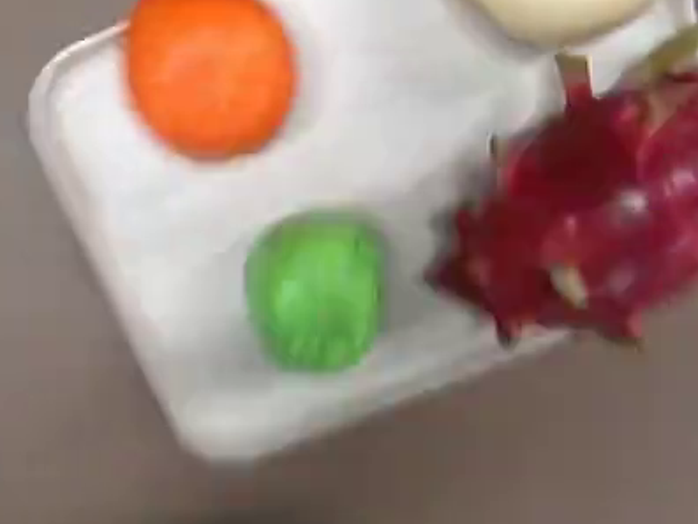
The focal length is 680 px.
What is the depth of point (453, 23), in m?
0.32
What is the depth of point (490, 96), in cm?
33.2
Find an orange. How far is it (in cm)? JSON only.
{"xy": [208, 66], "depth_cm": 25.8}
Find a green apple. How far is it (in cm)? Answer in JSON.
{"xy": [316, 290], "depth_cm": 28.6}
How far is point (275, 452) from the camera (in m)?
0.38
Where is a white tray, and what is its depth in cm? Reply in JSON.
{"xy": [124, 196], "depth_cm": 33.7}
